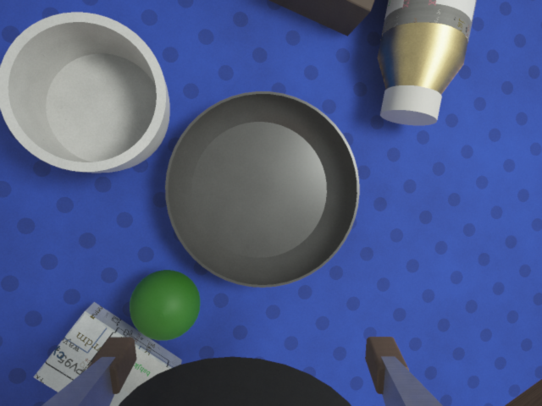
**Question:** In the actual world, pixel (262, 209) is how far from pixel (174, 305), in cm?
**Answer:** 7

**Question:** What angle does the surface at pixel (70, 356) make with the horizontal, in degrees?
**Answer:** 0

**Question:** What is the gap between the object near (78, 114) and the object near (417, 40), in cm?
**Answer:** 11

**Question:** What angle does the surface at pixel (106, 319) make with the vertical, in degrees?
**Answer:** 1

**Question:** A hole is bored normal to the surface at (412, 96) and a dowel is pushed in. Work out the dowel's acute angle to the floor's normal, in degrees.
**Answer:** 25

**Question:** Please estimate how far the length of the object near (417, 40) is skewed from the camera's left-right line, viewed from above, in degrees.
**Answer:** 79

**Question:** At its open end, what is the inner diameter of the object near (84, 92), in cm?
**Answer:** 6

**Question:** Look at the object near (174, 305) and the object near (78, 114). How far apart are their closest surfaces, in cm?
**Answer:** 5

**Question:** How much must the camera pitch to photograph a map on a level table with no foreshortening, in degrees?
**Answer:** 10

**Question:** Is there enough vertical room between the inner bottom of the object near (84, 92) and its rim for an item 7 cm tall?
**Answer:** no

